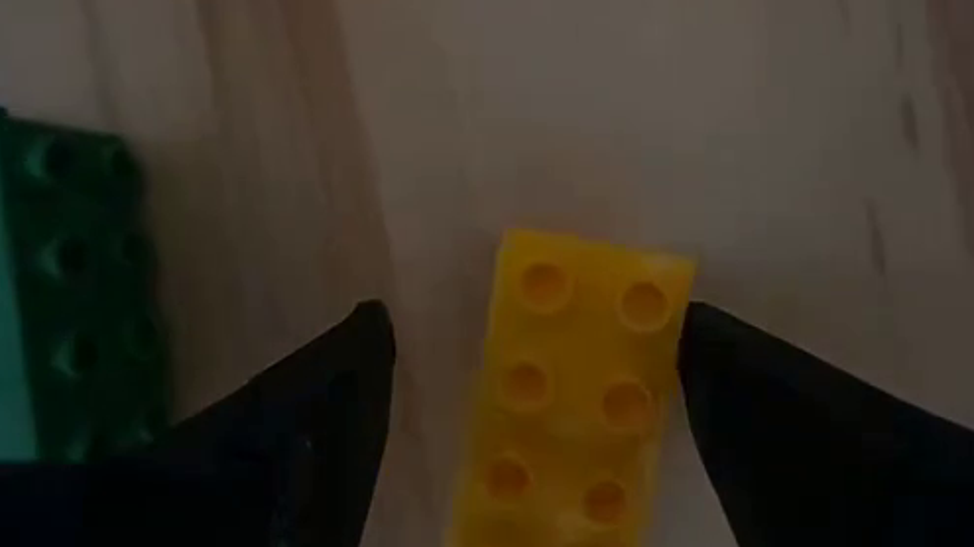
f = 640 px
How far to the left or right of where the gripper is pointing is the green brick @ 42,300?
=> Should be 8.5 centimeters to the left.
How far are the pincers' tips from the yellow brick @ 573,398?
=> 1.2 centimeters from the fingertips.
